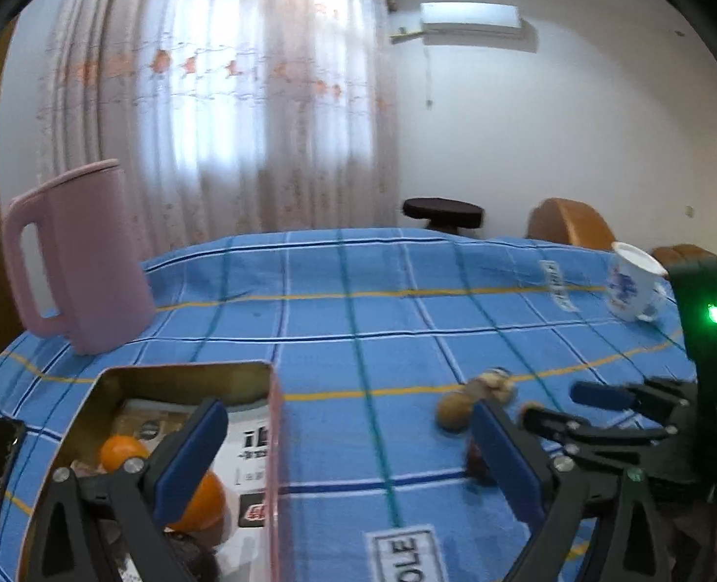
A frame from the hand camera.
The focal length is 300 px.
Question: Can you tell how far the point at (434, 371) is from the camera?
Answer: 0.244 m

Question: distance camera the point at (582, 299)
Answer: 0.369 m

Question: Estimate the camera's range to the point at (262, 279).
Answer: 0.369 m

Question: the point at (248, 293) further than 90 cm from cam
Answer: no

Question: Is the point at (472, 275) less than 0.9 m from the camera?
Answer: yes

